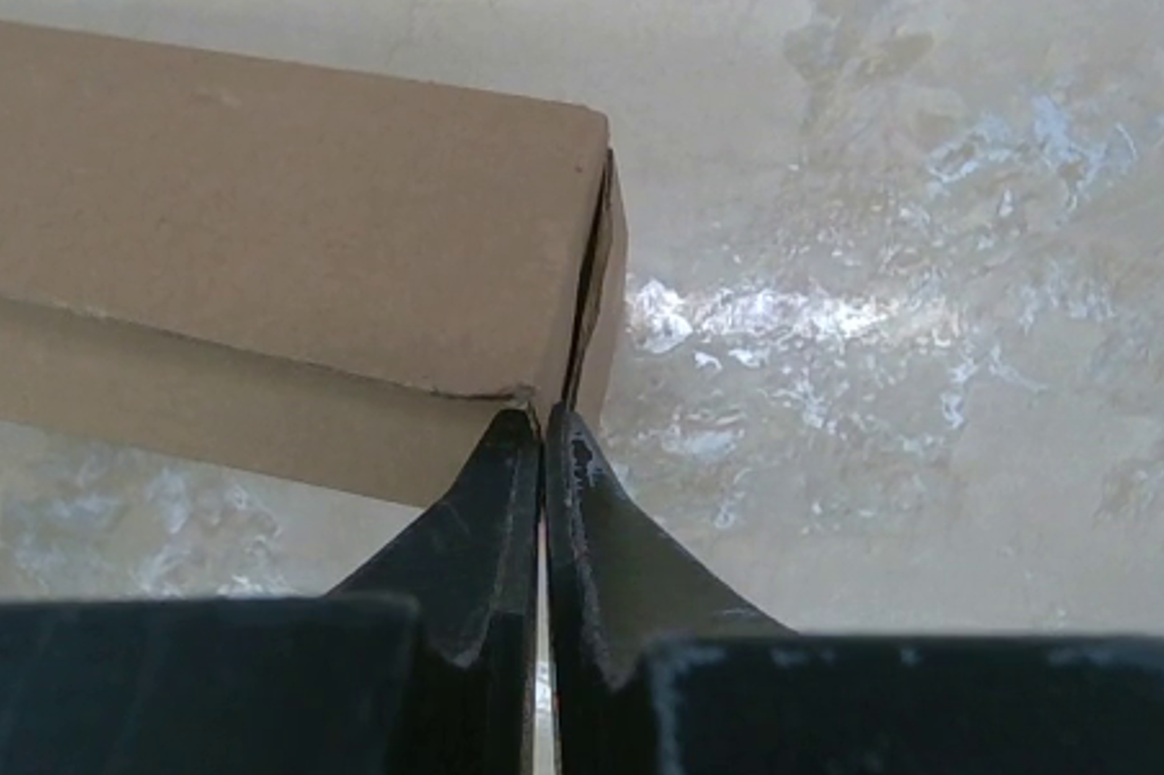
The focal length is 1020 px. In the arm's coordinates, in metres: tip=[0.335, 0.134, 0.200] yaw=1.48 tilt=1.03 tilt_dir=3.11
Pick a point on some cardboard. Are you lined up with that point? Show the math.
Cardboard: pixel (300, 271)
Going straight down, the gripper lands at: (603, 449)
Offset right in the picture ≈ -0.032 m
Offset up in the picture ≈ 0.022 m
Picture right, in the arm's axes = (cos(yaw), sin(yaw)) = (cos(1.48), sin(1.48)) = (0.091, 0.996)
Picture up, in the arm's axes = (-sin(yaw), cos(yaw)) = (-0.996, 0.091)
Move = offset right × picture right + offset up × picture up = -0.032 × (0.091, 0.996) + 0.022 × (-0.996, 0.091) = (-0.025, -0.030) m
Goal = tip + move = (0.335, 0.134) + (-0.025, -0.030) = (0.310, 0.104) m
Distance to move = √((-0.025)² + (-0.030)²) = 0.039 m
Lined up (within 0.02 m)? 0.039 ≥ 0.02, so no
